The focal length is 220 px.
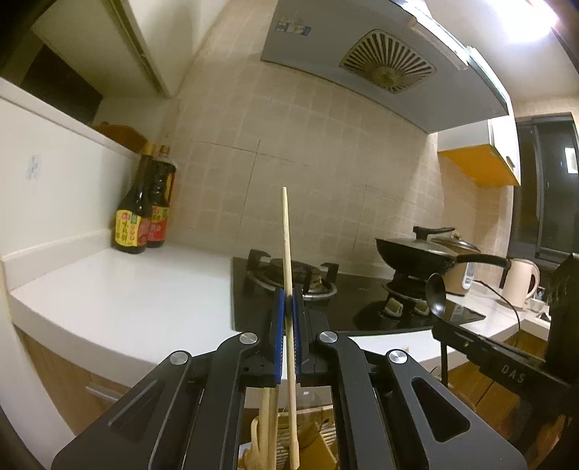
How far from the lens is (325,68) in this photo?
26.91 inches

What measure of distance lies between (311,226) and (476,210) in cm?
122.4

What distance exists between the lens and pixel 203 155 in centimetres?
68.0

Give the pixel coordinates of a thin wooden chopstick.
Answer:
(285, 231)

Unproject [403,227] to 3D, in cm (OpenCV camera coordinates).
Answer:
(52.1, -5.7, 92.9)

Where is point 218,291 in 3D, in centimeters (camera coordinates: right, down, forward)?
(-12.9, 9.3, 38.2)

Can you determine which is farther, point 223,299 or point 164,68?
point 164,68

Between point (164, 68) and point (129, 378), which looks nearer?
point (129, 378)

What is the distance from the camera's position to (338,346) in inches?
2.91

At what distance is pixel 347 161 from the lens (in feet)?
2.67

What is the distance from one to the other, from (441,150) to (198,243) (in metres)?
1.24

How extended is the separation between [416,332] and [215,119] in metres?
0.84

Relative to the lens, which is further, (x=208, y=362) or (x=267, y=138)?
(x=267, y=138)

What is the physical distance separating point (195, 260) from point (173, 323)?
33.0cm

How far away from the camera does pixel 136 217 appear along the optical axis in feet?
1.39

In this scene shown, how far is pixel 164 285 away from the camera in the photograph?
1.117ft

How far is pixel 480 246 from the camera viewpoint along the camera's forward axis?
1052mm

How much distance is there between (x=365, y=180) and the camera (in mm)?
846
